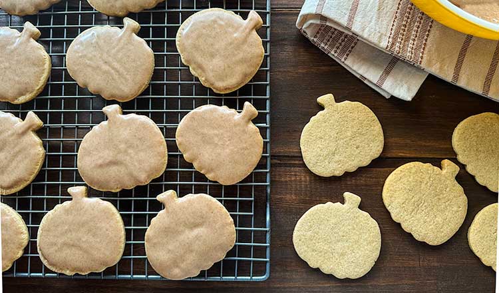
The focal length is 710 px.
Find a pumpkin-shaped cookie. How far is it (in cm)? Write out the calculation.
Pixel: (122, 152)
Endpoints: (78, 170), (162, 135)
Apparent span = √((162 − 78)² + (170 − 135)²) = 91 px
True span ≈ 7.6 cm
Distance = focal length × true span / apparent span = 710 × 7.6 / 91 = 59.3 cm
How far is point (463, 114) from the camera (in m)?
0.623
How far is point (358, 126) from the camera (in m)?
0.614
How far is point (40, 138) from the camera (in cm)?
60.7
